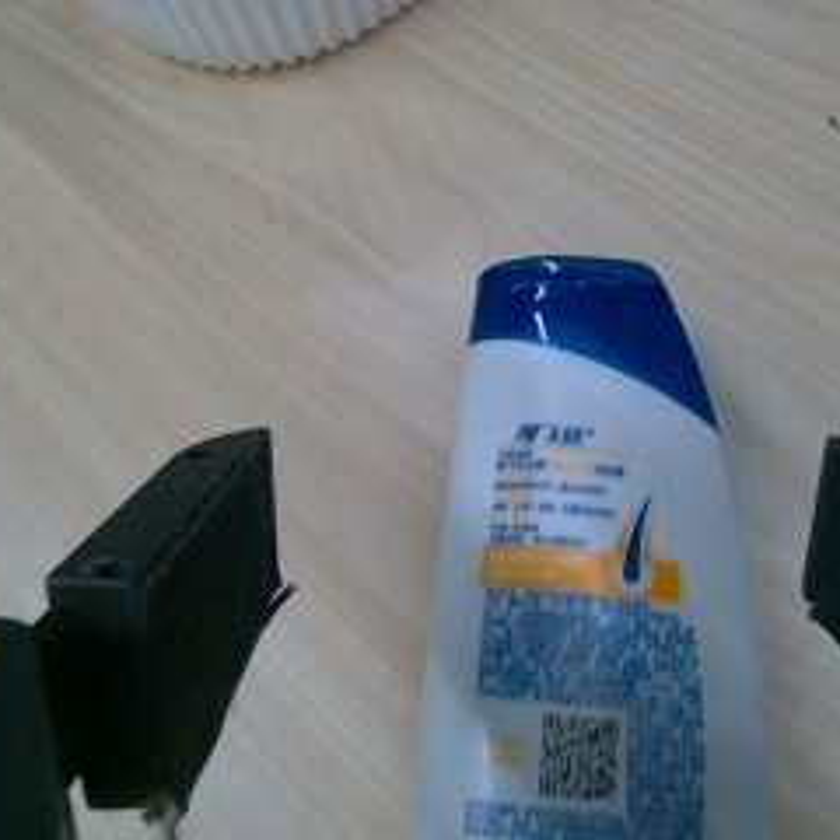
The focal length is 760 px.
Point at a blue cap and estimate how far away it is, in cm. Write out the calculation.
Location: (579, 306)
Edge pixels: (481, 276), (690, 349)
Size in pixels = sqrt((690 - 481)^2 + (349 - 276)^2) = 221 px
Actual size: about 4.6 cm
Depth = focal length * actual size / size in pixels = 760 * 4.6 / 221 = 15.8 cm
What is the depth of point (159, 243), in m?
0.218
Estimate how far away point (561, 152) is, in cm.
21.6
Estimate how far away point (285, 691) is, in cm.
16.4
